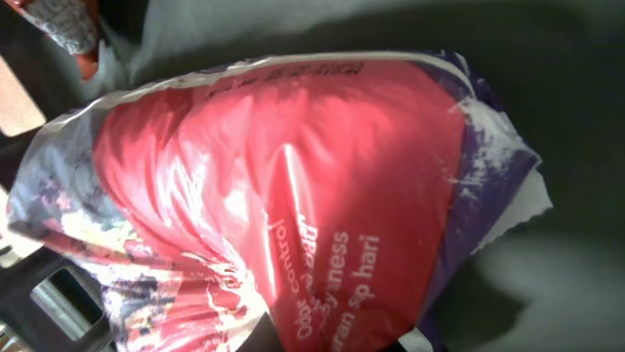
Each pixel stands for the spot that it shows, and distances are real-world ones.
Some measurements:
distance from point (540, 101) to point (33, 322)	172 millimeters.
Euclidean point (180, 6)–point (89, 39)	29 millimeters.
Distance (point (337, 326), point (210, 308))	47 millimeters.
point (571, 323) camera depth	108 millimeters.
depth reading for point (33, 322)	116 millimeters.
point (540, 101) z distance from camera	82 millimeters.
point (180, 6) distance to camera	99 millimeters.
